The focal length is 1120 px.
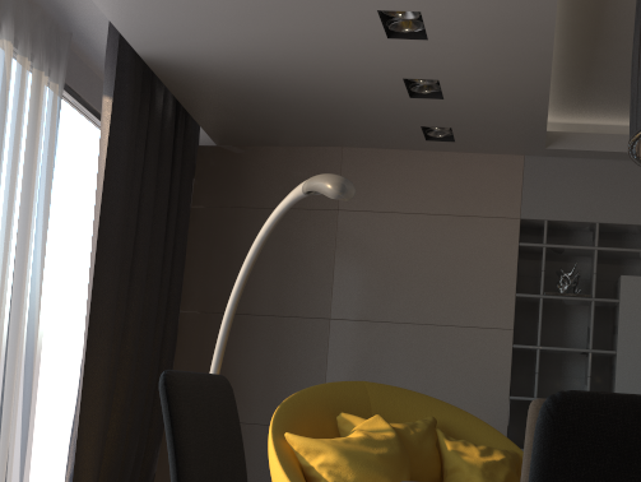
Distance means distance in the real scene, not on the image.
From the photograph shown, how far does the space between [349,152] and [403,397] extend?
2.02m

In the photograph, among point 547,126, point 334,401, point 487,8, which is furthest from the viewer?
point 547,126

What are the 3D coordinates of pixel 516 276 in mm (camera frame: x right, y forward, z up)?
(1226, 6920, -218)

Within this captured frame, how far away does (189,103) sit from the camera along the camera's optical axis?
6.48m

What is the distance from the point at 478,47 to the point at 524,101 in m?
0.88

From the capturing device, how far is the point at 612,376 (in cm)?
698

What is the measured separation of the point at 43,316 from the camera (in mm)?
5948

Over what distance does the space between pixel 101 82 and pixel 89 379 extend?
2.07 meters

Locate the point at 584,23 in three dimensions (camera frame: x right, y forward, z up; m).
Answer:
(1.21, 5.09, 0.99)

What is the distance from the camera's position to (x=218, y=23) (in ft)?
16.4

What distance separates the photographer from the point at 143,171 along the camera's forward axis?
6.36 meters

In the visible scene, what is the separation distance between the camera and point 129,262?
612 centimetres

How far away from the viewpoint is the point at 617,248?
7.18 metres

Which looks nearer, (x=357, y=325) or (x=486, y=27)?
(x=486, y=27)

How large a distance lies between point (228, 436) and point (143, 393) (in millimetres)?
4670

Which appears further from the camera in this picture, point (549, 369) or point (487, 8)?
point (549, 369)

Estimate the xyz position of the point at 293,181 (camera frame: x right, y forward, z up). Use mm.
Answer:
(-164, 7316, 378)

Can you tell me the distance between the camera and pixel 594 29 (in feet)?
17.0

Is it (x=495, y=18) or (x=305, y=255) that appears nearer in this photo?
(x=495, y=18)

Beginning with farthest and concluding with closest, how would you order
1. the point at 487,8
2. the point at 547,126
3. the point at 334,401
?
the point at 547,126 > the point at 334,401 > the point at 487,8

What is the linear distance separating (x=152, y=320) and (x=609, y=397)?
19.1ft

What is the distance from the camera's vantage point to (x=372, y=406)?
5639 mm

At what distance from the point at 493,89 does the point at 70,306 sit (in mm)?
2766
